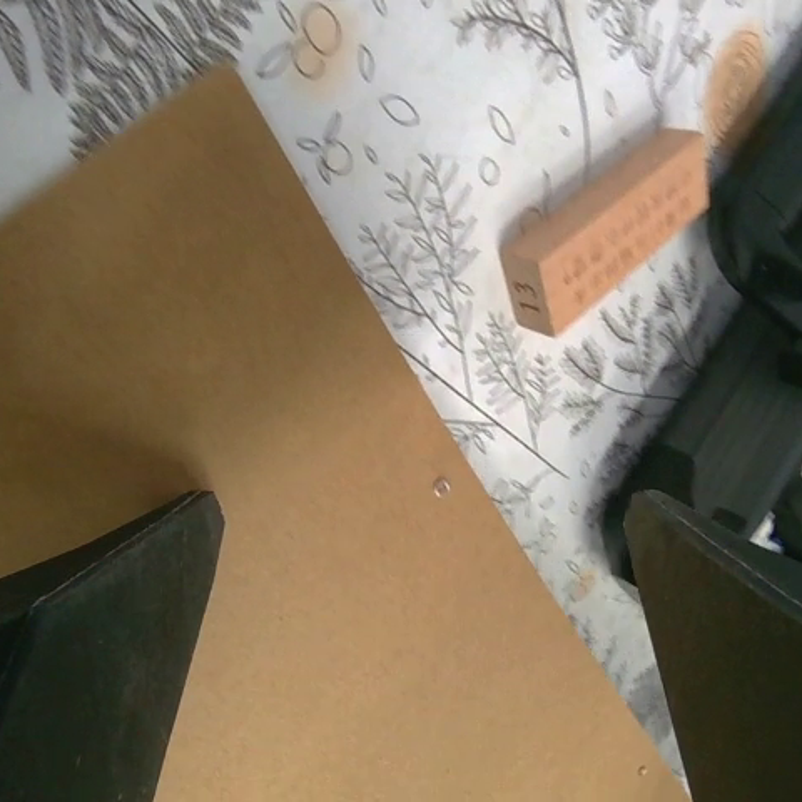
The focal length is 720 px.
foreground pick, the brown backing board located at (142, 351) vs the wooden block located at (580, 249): The brown backing board
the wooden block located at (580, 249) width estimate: 0.027 m
